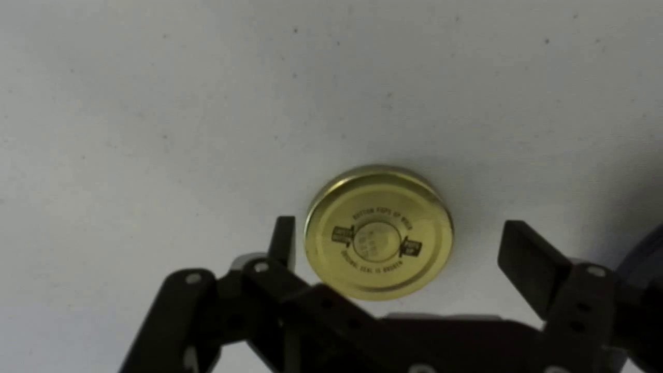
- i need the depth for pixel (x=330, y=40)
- I'd estimate 144 mm.
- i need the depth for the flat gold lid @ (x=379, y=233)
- I'd estimate 169 mm.
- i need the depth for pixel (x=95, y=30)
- I'd estimate 145 mm.
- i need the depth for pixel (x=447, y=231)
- I'd estimate 168 mm.
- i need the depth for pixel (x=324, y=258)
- I'd estimate 174 mm.
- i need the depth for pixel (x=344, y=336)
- I'd estimate 80 mm.
